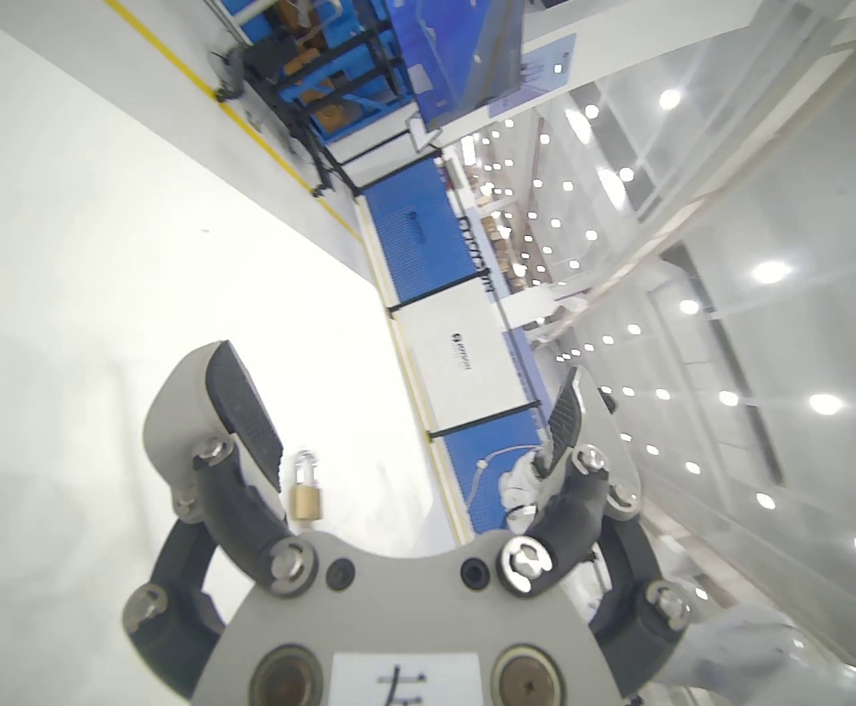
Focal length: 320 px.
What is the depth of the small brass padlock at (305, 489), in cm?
35.2
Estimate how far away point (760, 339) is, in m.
5.831
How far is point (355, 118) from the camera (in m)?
2.737
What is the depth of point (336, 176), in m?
3.255
